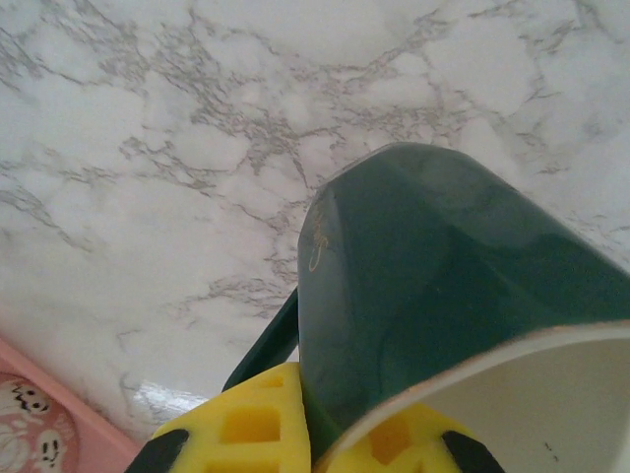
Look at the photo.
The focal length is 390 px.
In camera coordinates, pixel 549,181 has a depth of 0.210 meters.
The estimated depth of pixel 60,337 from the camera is 0.222 meters.
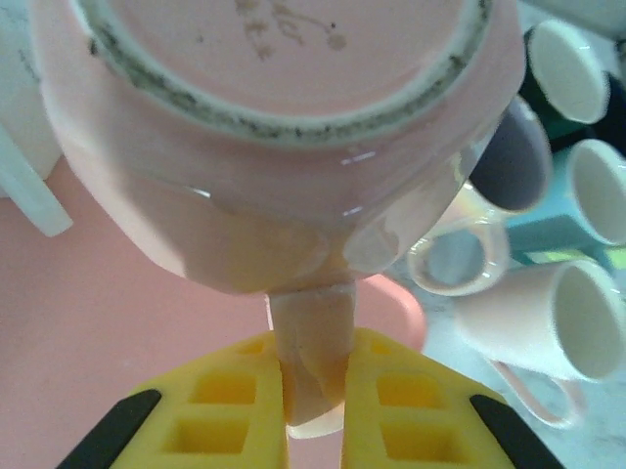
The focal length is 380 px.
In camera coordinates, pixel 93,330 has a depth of 0.227 meters.
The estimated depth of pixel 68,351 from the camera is 0.220 meters.
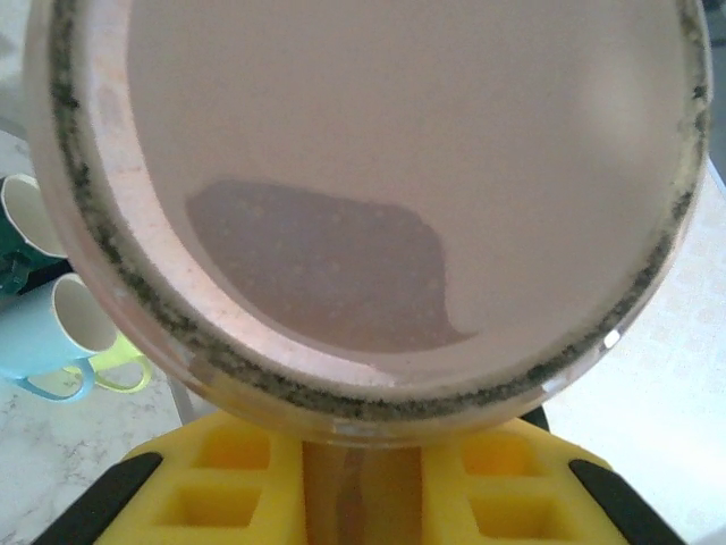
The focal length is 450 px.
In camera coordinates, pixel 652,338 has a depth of 0.683 meters.
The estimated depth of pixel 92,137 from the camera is 0.047 meters.
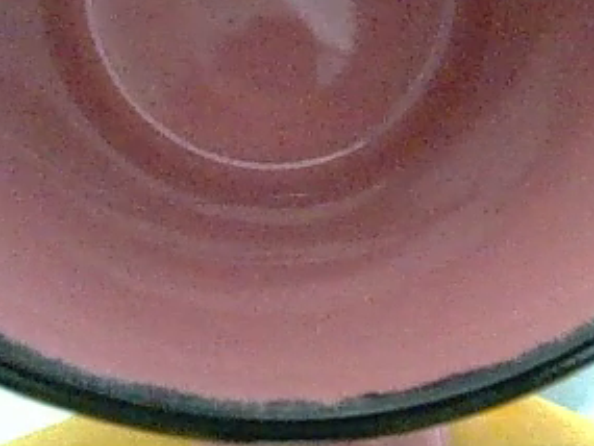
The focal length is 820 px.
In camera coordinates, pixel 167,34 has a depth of 0.144 meters.
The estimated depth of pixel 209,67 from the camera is 0.147 meters.
